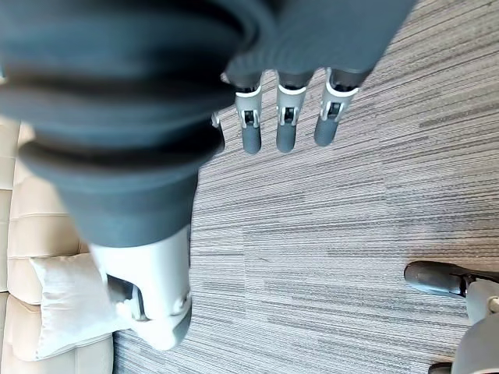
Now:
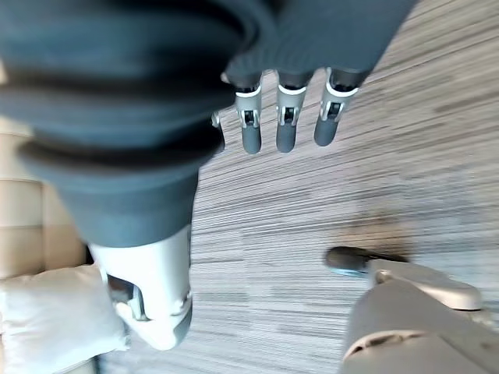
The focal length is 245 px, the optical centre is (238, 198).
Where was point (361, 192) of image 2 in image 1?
[348, 198]
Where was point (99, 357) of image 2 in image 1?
[116, 333]
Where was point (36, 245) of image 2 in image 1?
[71, 229]
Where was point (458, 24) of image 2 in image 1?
[447, 43]
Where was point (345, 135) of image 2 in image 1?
[338, 145]
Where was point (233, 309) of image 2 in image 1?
[232, 298]
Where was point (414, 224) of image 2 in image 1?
[394, 230]
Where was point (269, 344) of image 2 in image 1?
[261, 332]
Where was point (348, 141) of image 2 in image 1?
[340, 150]
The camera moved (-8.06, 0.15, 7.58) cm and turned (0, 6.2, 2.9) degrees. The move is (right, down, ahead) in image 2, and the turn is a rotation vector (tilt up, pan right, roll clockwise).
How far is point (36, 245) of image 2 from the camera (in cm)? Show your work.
Match in image 1: (71, 229)
Lens distortion: small
Corrected for the turn = (71, 229) rotated by (0, -6.2, -2.9) degrees = (31, 242)
Parallax in x = 31 − 36 = -5 px, too small to triangulate
Depth by eye ≈ 102.7 cm
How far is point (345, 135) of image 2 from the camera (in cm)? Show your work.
Match in image 1: (338, 145)
Lens distortion: small
Corrected for the turn = (338, 145) rotated by (0, -6.2, -2.9) degrees = (306, 143)
Parallax in x = 306 − 345 = -39 px
Pixels from centre = 306 − 238 = 68 px
Depth = (focal length × move right − pixels from centre × move ahead) / parallax = (245 × (-8.06) − 68 × 7.58) / (-39) = (-1974.7 − 515.44) / (-39) = -2490.14 / (-39) = 63.8 cm
